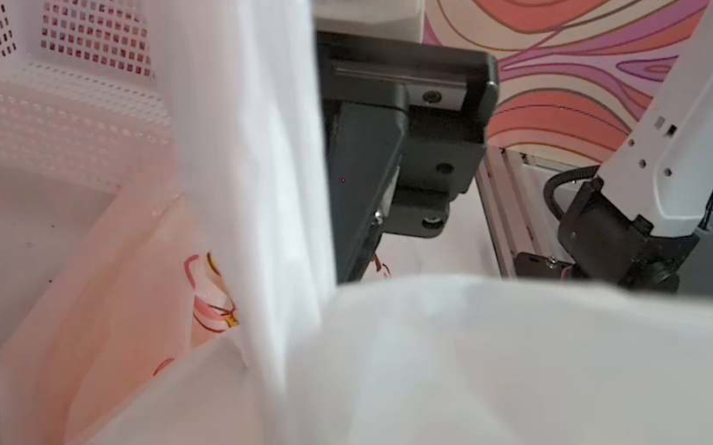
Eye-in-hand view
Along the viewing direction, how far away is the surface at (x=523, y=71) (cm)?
About 72.3 cm from the camera.
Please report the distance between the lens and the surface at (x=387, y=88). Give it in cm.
Its depth is about 17.0 cm.
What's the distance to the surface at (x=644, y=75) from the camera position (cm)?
The depth is 72.5 cm.
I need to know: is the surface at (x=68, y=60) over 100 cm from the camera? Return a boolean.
False
